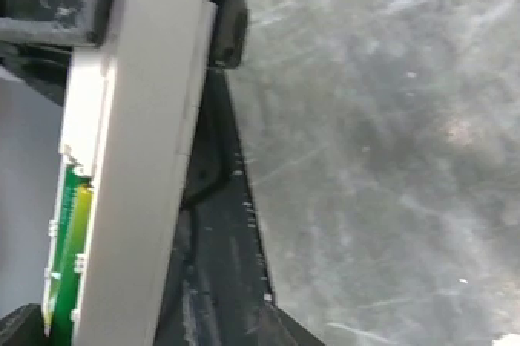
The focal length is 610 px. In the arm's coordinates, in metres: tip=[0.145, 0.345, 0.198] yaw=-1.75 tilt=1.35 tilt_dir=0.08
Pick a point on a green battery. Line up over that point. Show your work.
Green battery: pixel (69, 241)
Spot straight below the gripper: (150, 319)
Gap right in the image ≈ -0.004 m
Gap up in the image ≈ 0.016 m
Image right, in the arm's axes = (cos(yaw), sin(yaw)) = (cos(-1.75), sin(-1.75)) = (-0.178, -0.984)
Image up, in the arm's axes = (-sin(yaw), cos(yaw)) = (0.984, -0.178)
Move = gap right × image right + gap up × image up = -0.004 × (-0.178, -0.984) + 0.016 × (0.984, -0.178) = (0.016, 0.001) m
New position = tip + move = (0.145, 0.345) + (0.016, 0.001) = (0.161, 0.346) m
Distance to move = √(0.016² + 0.001²) = 0.016 m
Lined up already (within 0.02 m)? 0.016 < 0.02, so yes
